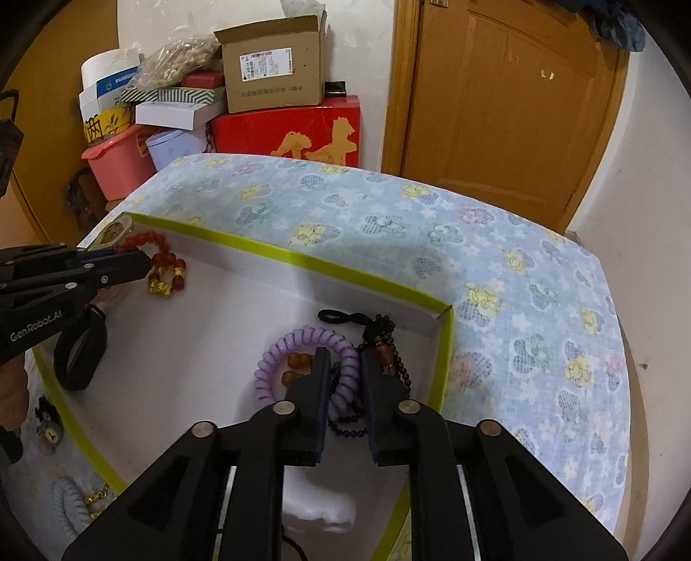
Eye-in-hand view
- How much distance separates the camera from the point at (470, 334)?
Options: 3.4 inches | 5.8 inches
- 5.8 inches
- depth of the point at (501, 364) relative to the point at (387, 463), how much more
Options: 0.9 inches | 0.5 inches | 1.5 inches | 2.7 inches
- 2.7 inches
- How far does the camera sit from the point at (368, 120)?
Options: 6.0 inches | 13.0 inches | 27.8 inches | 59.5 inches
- 27.8 inches
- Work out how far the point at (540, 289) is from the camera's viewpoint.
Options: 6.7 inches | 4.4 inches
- 6.7 inches
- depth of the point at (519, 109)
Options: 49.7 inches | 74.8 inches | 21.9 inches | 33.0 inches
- 21.9 inches
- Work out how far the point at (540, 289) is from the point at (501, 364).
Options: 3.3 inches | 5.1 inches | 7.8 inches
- 3.3 inches
